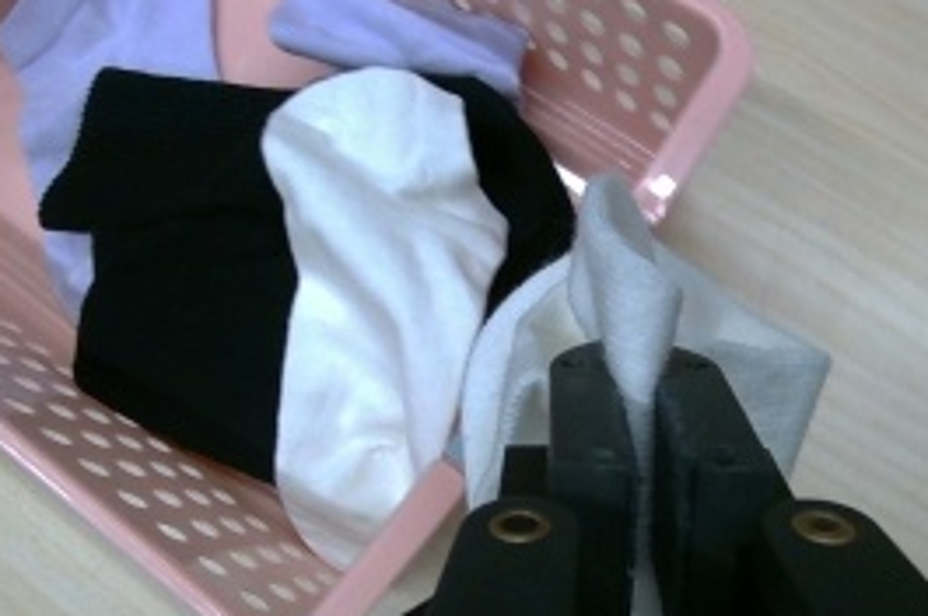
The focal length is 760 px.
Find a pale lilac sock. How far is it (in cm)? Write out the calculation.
Pixel: (355, 26)
Endpoints: (279, 9), (519, 61)
Apparent span = sqrt((519 - 279)^2 + (61 - 9)^2) = 246 px
Real span: about 9.4 cm
Depth = focal length * real span / apparent span = 760 * 9.4 / 246 = 29.0 cm
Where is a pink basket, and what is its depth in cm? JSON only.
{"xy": [639, 57], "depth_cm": 24.7}
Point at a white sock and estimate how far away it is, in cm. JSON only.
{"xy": [397, 229], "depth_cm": 24.2}
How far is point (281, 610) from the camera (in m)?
0.204
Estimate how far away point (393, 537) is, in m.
0.186
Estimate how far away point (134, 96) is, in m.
0.296
